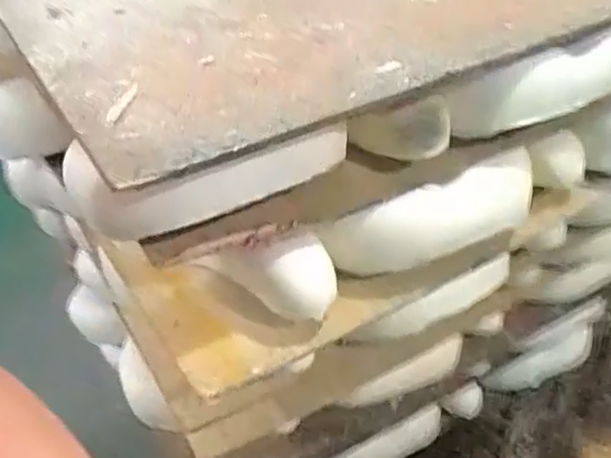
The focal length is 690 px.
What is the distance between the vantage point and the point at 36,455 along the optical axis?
325mm

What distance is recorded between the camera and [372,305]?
1.711ft

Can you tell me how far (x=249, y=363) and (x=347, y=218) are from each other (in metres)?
0.122

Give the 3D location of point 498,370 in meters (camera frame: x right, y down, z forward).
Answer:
(0.244, 0.178, 0.865)

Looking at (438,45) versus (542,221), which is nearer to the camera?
(438,45)

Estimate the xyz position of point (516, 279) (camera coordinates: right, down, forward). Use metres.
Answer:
(0.207, 0.049, 0.672)

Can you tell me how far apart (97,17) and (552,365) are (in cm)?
68.4

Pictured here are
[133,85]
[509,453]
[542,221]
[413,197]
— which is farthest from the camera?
[509,453]

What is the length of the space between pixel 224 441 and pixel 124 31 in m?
0.353

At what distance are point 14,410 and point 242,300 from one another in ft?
0.717

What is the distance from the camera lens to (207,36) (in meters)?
0.518

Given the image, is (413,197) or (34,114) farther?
(34,114)

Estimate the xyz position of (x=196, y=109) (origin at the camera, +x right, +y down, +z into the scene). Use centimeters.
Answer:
(-6.7, -7.3, 43.0)

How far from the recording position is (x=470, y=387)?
84.8 cm

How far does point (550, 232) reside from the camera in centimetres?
60.2

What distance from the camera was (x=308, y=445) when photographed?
69.2 cm

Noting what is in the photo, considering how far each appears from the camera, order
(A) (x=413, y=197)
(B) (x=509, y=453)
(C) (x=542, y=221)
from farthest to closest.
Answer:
(B) (x=509, y=453) > (C) (x=542, y=221) > (A) (x=413, y=197)

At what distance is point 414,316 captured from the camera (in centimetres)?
55.0

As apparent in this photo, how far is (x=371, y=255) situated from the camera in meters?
0.516

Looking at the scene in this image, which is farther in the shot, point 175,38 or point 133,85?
point 175,38

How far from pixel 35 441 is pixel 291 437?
0.382 m

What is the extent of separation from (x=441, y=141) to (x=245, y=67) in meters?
0.145

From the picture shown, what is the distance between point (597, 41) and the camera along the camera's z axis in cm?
51.2
